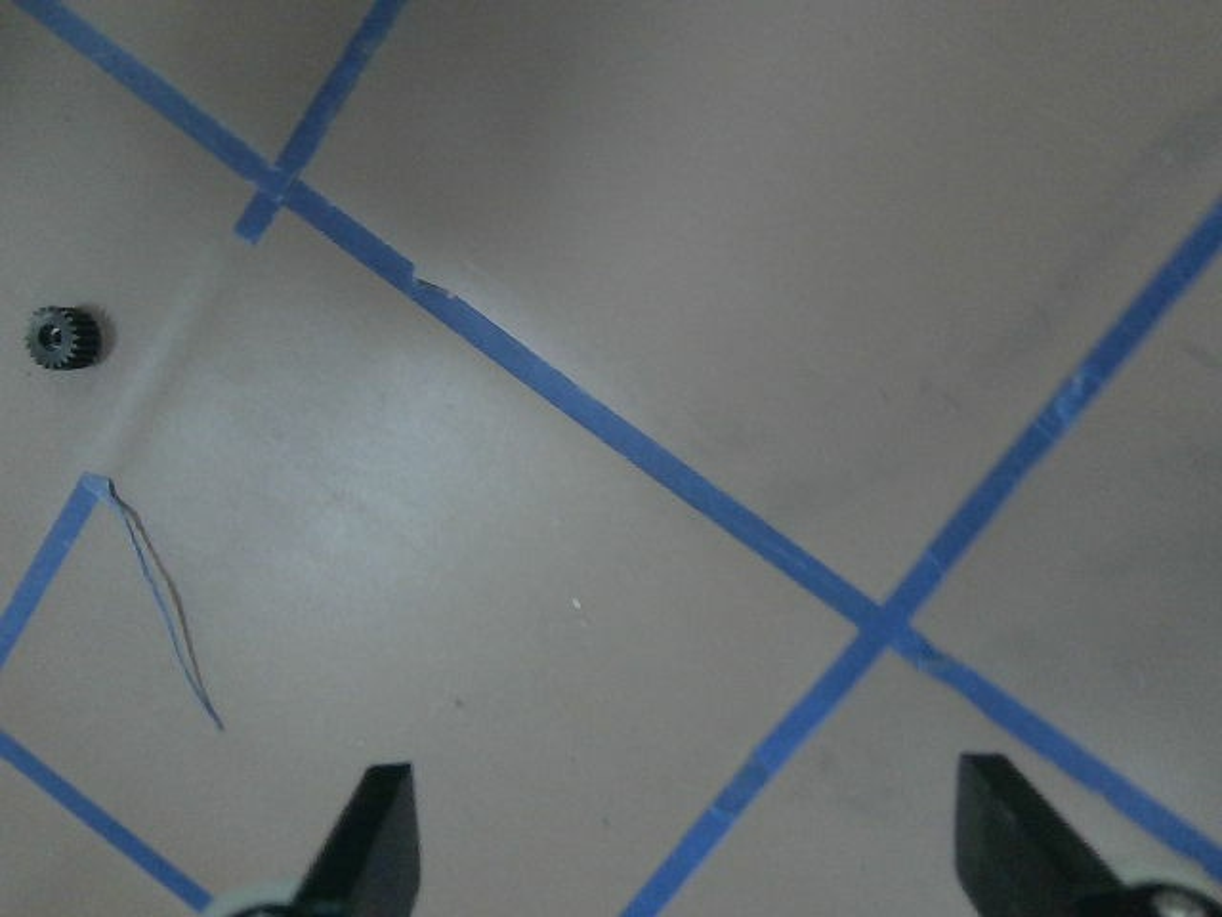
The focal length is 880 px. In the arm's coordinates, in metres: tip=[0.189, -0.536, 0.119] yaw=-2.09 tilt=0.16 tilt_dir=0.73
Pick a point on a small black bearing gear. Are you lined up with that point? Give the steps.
Small black bearing gear: at (65, 335)
Where the gripper would land: (715, 620)
Offset right in the picture ≈ -0.220 m
Offset up in the picture ≈ 0.099 m
Picture right, in the arm's axes = (cos(yaw), sin(yaw)) = (cos(-2.09), sin(-2.09)) = (-0.496, -0.868)
Picture up, in the arm's axes = (-sin(yaw), cos(yaw)) = (0.868, -0.496)
Move = offset right × picture right + offset up × picture up = -0.220 × (-0.496, -0.868) + 0.099 × (0.868, -0.496) = (0.195, 0.142) m
Target = tip + move = (0.189, -0.536) + (0.195, 0.142) = (0.384, -0.394) m
Distance to move = √(0.195² + 0.142²) = 0.241 m
Lined up (within 0.02 m)? 0.241 ≥ 0.02, so no
